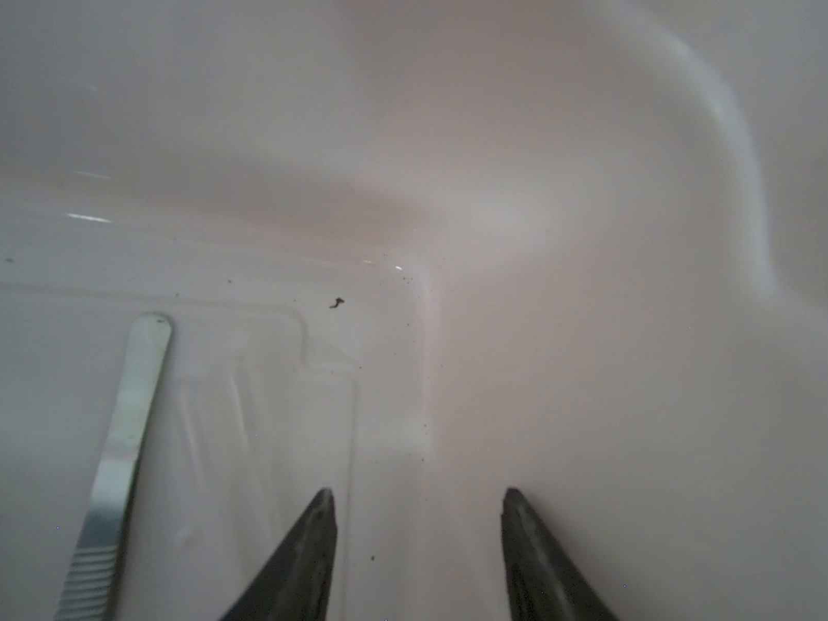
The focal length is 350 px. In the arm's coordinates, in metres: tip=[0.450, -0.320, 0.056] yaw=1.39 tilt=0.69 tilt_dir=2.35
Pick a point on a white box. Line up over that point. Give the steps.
White box: at (632, 376)
Where the gripper would land: (366, 463)
Gap right in the picture ≈ 0.030 m
Gap up in the picture ≈ 0.036 m
Picture right, in the arm's axes = (cos(yaw), sin(yaw)) = (cos(1.39), sin(1.39)) = (0.180, 0.984)
Picture up, in the arm's axes = (-sin(yaw), cos(yaw)) = (-0.984, 0.180)
Move = gap right × picture right + gap up × picture up = 0.030 × (0.180, 0.984) + 0.036 × (-0.984, 0.180) = (-0.030, 0.036) m
Goal = tip + move = (0.450, -0.320) + (-0.030, 0.036) = (0.420, -0.284) m
Distance to move = √((-0.030)² + 0.036²) = 0.047 m
Lined up before moving (within 0.02 m)? 0.047 ≥ 0.02, so no
